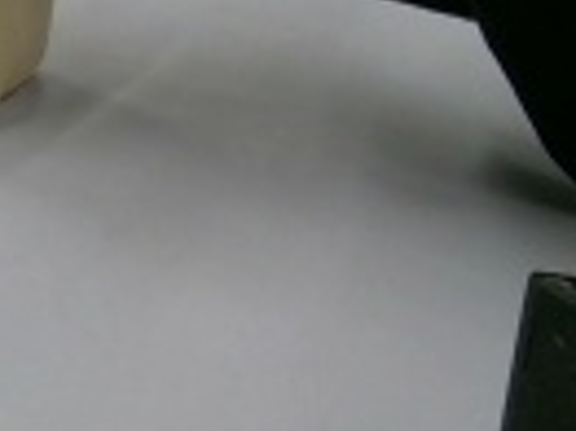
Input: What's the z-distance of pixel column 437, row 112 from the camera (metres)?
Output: 0.483 m
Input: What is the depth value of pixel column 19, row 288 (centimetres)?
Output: 29.7 cm
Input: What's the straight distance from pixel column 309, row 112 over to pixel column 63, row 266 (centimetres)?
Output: 17.4 cm
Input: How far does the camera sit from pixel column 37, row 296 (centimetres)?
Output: 29.5 cm
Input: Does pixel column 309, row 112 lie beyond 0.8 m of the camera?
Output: No
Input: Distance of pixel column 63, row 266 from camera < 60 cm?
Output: Yes
